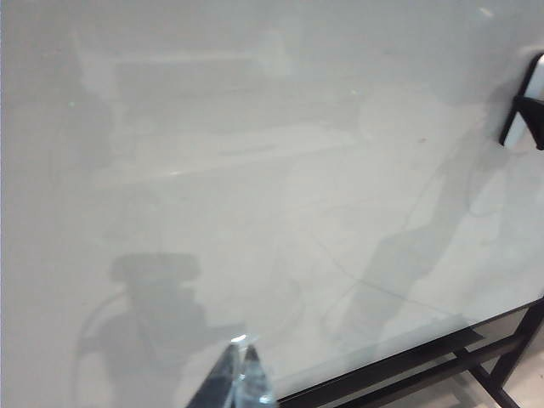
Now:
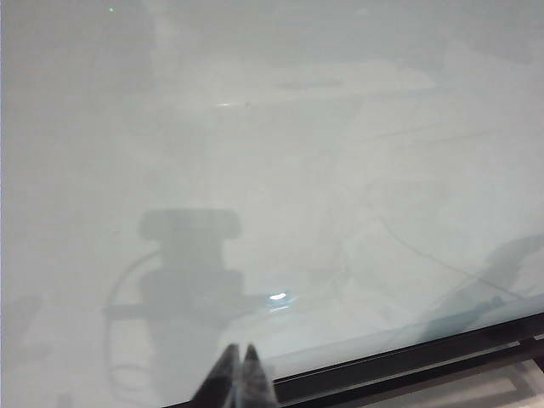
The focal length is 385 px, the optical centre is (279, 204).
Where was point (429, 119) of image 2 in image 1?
[334, 193]
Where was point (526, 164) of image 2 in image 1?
[415, 217]
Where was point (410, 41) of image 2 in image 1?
[309, 146]
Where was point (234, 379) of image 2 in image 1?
on the gripper
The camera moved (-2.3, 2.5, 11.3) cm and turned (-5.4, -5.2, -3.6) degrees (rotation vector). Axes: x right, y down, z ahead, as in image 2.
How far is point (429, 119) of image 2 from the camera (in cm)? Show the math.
In image 1: (334, 193)
Lens distortion: small
Corrected for the turn = (334, 193) rotated by (5.4, 5.2, 3.6) degrees = (372, 161)
Shift in x = 372 - 429 = -57 px
Pixels from centre = 372 - 279 = 93 px
Depth = (focal length · move right - pixels from centre · move ahead) / shift = (385 · (-2.3) - 93 · 11.3) / (-57) = (-885.5 - 1050.9) / (-57) = -1936.4 / (-57) = 34.0 cm
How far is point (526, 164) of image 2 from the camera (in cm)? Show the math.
In image 1: (415, 217)
Lens distortion: small
Corrected for the turn = (415, 217) rotated by (5.4, 5.2, 3.6) degrees = (456, 190)
Shift in x = 456 - 526 = -70 px
Pixels from centre = 456 - 279 = 177 px
Depth = (focal length · move right - pixels from centre · move ahead) / shift = (385 · (-2.3) - 177 · 11.3) / (-70) = (-885.5 - 2000.1) / (-70) = -2885.6 / (-70) = 41.2 cm
